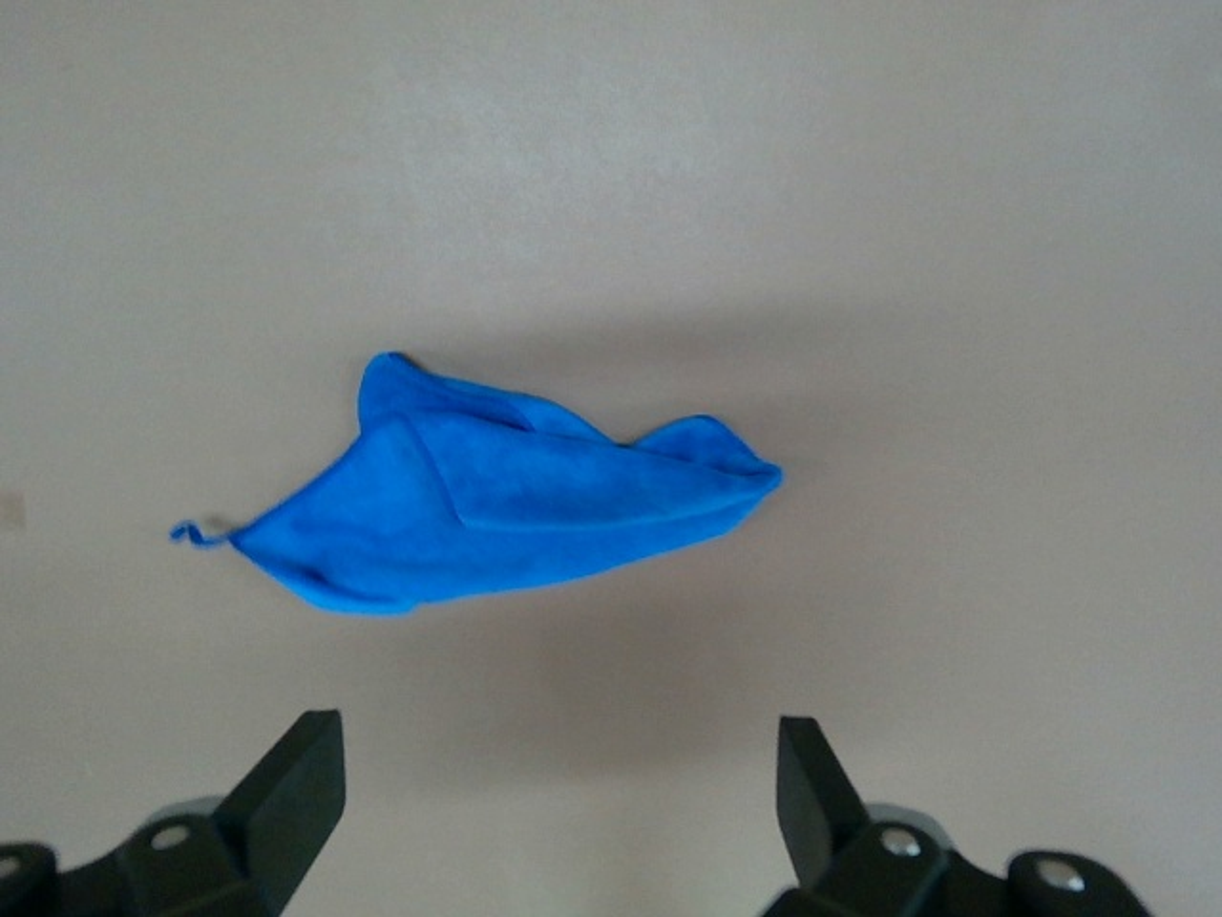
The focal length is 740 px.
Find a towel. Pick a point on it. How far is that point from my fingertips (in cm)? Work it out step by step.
Where the fingertips would meet: pixel (567, 730), depth: about 16.4 cm
Towel: pixel (472, 488), depth: about 43.8 cm
Forward = object depth - fingertip depth = 43.8 - 16.4 = 27.4 cm
Right of the fingertips: about -7.4 cm
Down from the fingertips: about -4.4 cm
Total distance = sqrt(forward^2 + right^2 + down^2) = sqrt(27.4^2 + (-7.4)^2 + (-4.4)^2) = 28.7 cm
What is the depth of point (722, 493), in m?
0.438
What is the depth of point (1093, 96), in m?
0.406
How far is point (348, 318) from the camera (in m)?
0.427
